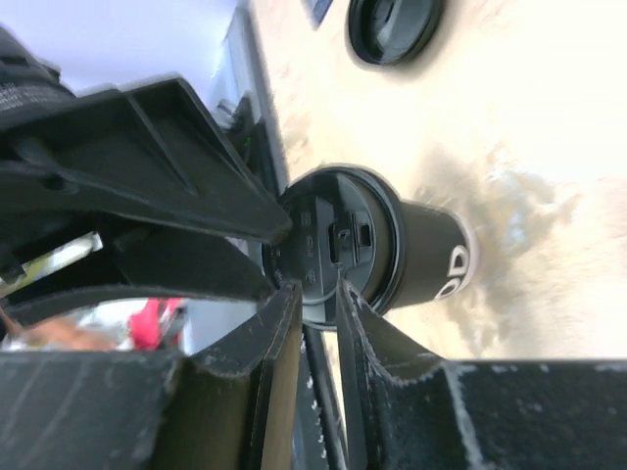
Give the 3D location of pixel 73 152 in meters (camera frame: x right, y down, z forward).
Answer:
(-0.092, -0.033, 0.142)

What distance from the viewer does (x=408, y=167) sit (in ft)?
1.031

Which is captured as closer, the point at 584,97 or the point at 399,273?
the point at 399,273

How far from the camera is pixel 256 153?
56.5 cm

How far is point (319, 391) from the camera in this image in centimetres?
42.1

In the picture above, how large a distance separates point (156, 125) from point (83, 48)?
0.714 meters

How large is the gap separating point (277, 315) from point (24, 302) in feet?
0.466

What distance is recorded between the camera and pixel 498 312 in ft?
0.788

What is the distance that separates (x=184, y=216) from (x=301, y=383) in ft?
1.147

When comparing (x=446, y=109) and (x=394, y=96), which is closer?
(x=446, y=109)

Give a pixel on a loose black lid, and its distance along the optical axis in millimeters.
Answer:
(392, 29), 317 millimeters

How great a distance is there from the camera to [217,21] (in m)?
0.702

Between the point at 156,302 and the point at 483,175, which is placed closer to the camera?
the point at 483,175

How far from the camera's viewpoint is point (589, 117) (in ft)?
0.654

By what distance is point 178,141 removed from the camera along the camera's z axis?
0.524 ft

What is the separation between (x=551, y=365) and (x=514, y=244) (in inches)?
8.76

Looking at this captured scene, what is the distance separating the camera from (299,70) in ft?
1.595

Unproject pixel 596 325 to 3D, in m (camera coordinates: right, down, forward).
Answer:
(0.140, 0.043, 0.193)
